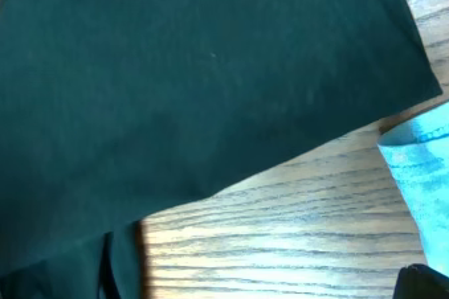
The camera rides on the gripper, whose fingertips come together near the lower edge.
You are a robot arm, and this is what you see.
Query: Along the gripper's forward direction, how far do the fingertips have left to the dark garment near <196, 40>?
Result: Approx. 14.4 cm.
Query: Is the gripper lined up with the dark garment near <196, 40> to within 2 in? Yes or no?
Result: yes
